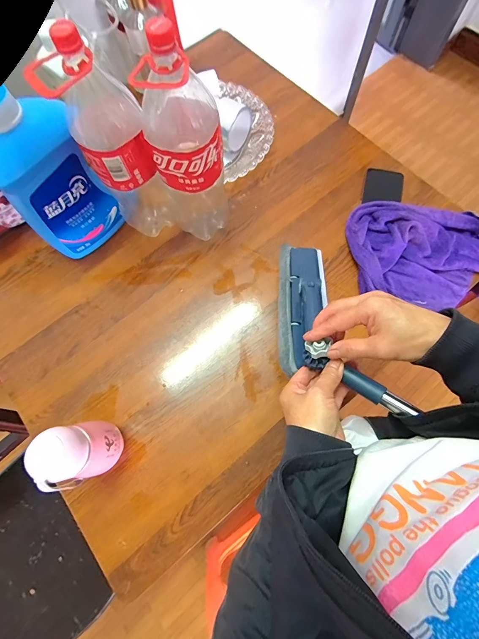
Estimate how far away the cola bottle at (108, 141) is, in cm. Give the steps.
Edges: (49, 37), (175, 215)
Physical size ≈ 35.5 cm
Size in the image = √((175 - 49)² + (215 - 37)²) = 218 px
Focal length ≈ 300 px
Distance from the camera = focal length × physical size / size in the image = 300 × 35.5 / 218 = 48.9 cm
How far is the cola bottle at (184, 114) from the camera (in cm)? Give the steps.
Edges: (152, 18), (213, 236)
Physical size ≈ 36.3 cm
Size in the image = √((213 - 152)² + (236 - 18)²) = 226 px
Distance from the camera = focal length × physical size / size in the image = 300 × 36.3 / 226 = 48.2 cm
